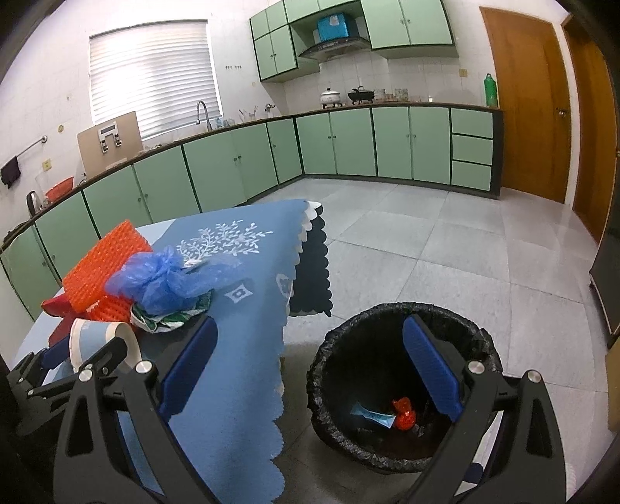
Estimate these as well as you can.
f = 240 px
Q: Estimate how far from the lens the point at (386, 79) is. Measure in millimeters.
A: About 1935 millimeters
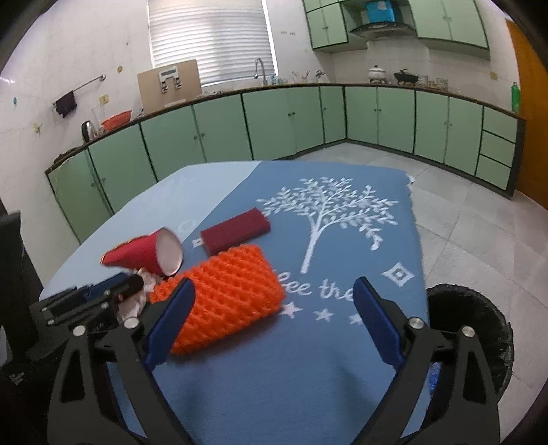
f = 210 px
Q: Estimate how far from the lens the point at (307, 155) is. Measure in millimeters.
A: About 2111 millimeters
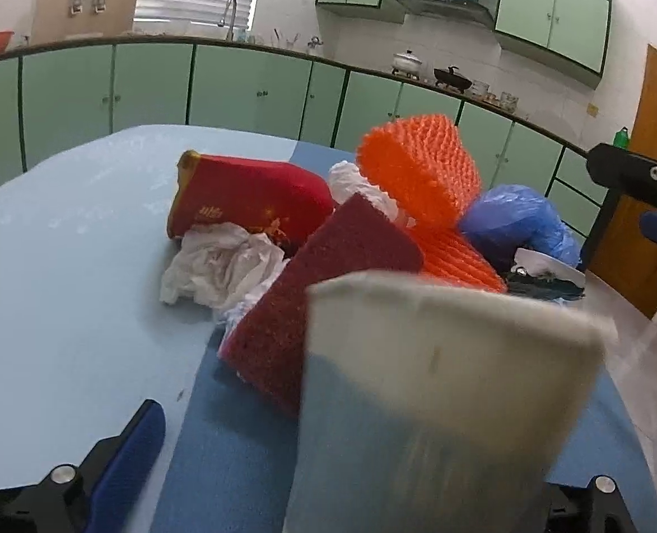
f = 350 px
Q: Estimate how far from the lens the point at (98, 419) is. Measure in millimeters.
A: About 92 millimeters
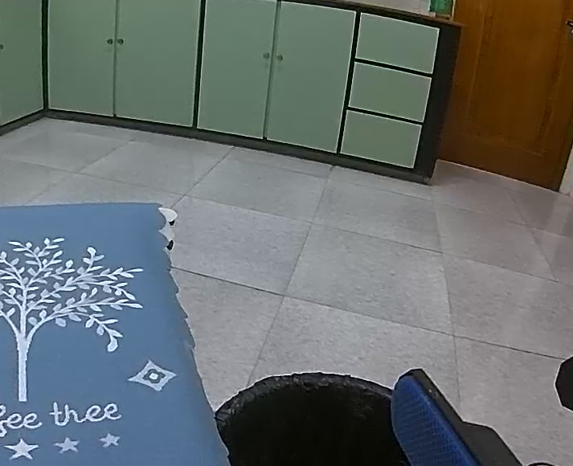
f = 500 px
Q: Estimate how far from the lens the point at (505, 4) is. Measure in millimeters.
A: About 2300 millimeters
